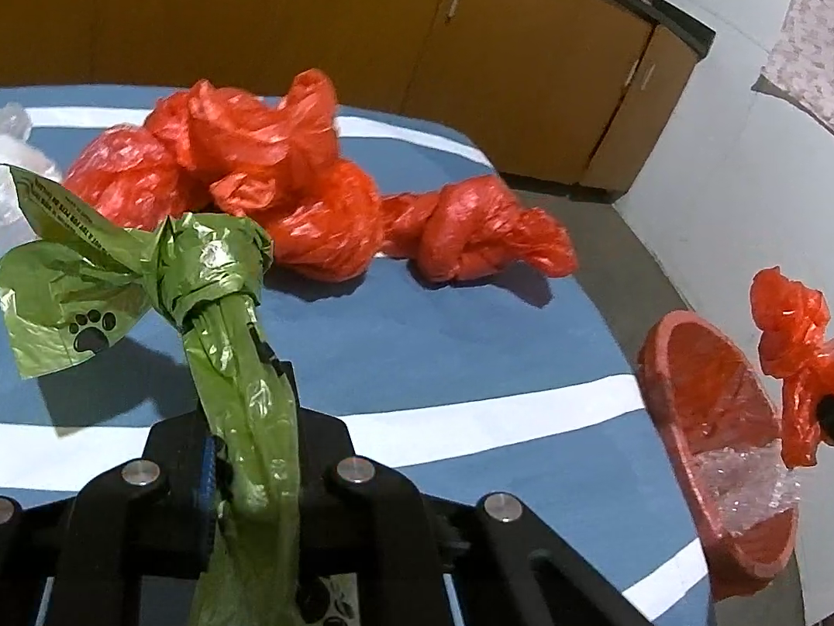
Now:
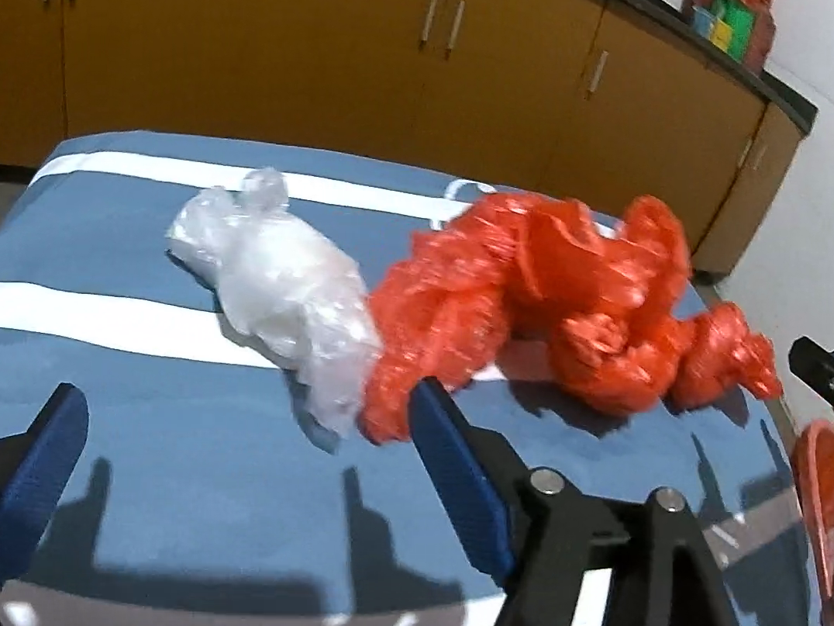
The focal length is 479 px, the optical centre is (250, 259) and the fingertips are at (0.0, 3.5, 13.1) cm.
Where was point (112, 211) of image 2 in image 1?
out of view
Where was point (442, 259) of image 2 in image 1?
[109, 148]
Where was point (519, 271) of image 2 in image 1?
[182, 151]
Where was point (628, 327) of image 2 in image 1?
[281, 186]
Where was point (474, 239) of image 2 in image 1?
[147, 130]
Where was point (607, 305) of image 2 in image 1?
[242, 165]
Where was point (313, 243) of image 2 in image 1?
[14, 150]
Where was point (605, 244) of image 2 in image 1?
[230, 110]
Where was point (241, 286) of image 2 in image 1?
out of view
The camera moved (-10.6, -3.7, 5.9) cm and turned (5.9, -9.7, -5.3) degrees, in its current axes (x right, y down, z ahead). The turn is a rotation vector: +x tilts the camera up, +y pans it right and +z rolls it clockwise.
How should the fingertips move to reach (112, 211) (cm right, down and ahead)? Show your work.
In image 1: out of view, so can't triangulate
Estimated depth: about 26.3 cm
Right of the camera: about -7.9 cm
Down from the camera: about -2.7 cm
Offset = (right, down, depth) - fingertips = (-7.9, -2.7, 26.3) - (0.0, 3.5, 13.1) = (-7.9, -6.2, 13.2) cm
If I closed now, would that point be between the fingertips? no
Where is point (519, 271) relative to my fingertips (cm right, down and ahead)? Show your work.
In image 1: (182, 151)
Lens distortion: too large to triangulate
Estimated depth: about 18.1 cm
Right of the camera: about 11.5 cm
Down from the camera: about 0.5 cm
Offset = (right, down, depth) - fingertips = (11.5, 0.5, 18.1) - (0.0, 3.5, 13.1) = (11.5, -3.0, 5.0) cm
If I closed now, would that point be between the fingertips? no
